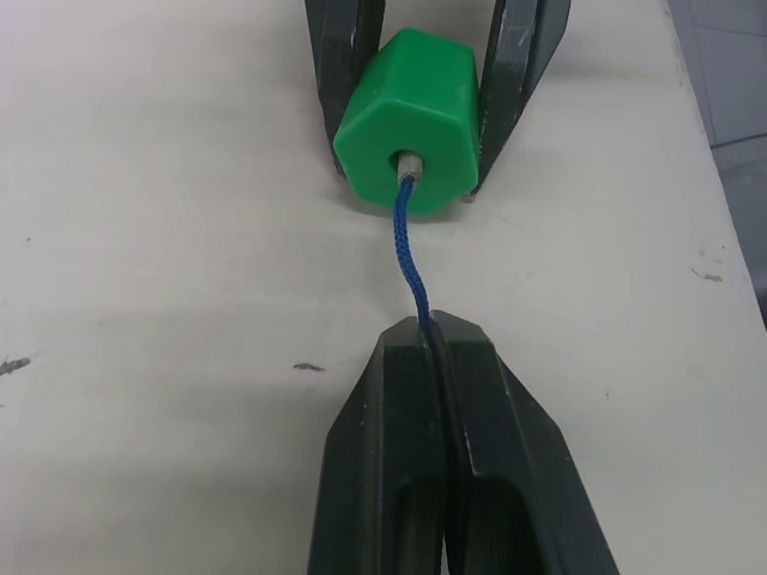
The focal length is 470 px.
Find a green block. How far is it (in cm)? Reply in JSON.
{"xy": [414, 98], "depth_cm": 9.0}
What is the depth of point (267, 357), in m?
0.098
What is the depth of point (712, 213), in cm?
11.8
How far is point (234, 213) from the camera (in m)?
0.113
